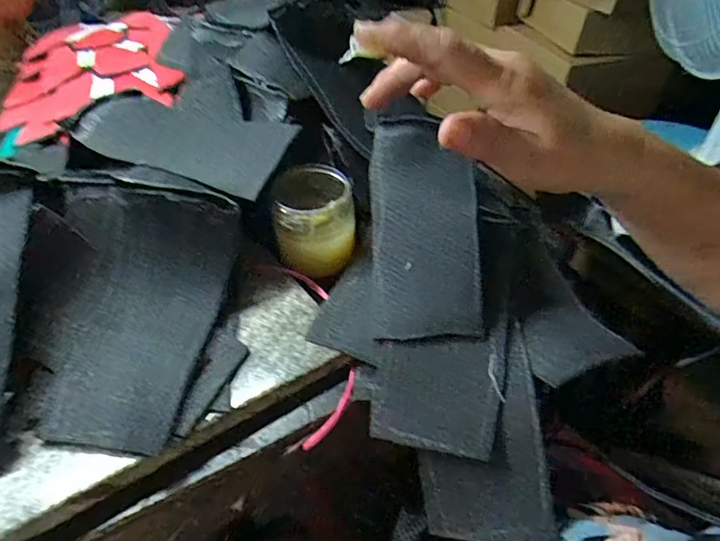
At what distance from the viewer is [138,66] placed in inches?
30.92

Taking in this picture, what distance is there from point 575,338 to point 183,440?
30.3cm

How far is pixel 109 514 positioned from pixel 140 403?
6.7 centimetres

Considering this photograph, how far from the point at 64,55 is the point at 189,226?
0.636 meters

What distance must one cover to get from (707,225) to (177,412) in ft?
1.165

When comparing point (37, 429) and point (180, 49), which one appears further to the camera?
point (180, 49)

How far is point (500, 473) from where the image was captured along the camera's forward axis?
1.115 feet

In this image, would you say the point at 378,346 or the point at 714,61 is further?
the point at 714,61

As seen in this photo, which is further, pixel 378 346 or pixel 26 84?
pixel 26 84

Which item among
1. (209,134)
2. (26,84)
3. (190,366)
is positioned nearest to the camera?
(190,366)

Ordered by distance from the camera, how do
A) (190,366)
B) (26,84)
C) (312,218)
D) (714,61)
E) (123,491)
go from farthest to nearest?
(26,84), (714,61), (312,218), (190,366), (123,491)

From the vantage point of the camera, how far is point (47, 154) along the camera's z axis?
0.615m

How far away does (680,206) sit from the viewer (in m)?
0.283

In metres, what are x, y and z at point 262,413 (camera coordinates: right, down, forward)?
(-0.070, 0.103, 0.348)

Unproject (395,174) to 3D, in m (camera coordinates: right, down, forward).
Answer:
(0.031, -0.083, 0.416)

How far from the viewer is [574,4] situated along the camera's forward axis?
853 millimetres

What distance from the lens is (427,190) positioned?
409 millimetres

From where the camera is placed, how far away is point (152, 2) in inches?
73.40

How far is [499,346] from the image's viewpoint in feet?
1.224

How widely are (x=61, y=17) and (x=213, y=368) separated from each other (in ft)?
8.098

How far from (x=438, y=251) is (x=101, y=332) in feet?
0.860

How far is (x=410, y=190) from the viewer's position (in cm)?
41.1

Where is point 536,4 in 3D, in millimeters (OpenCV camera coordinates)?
(325, -489, 884)
